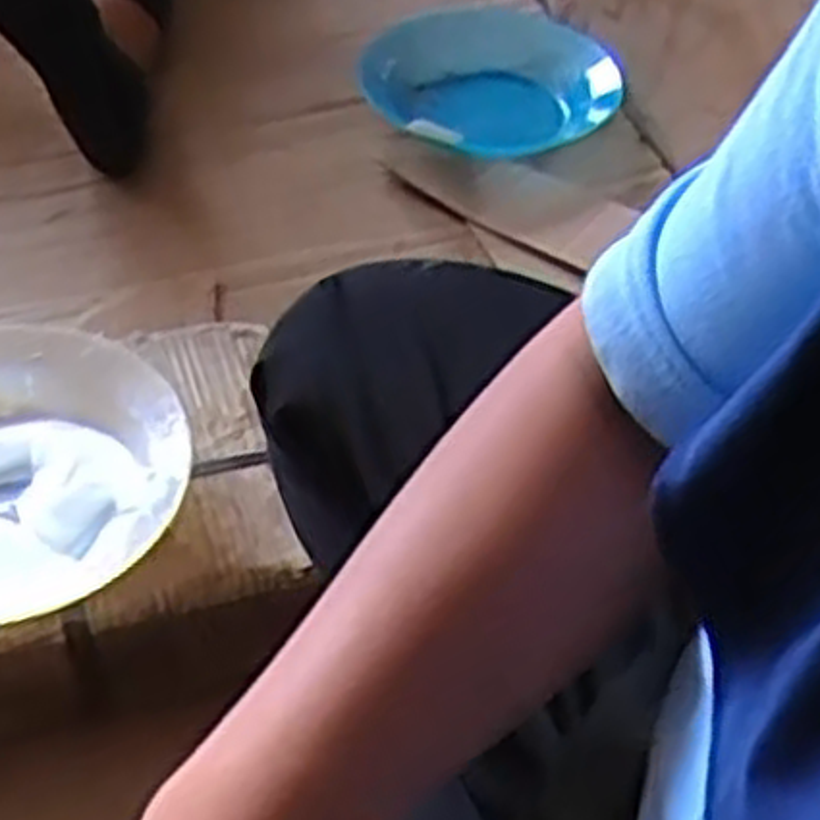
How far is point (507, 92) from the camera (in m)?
1.131
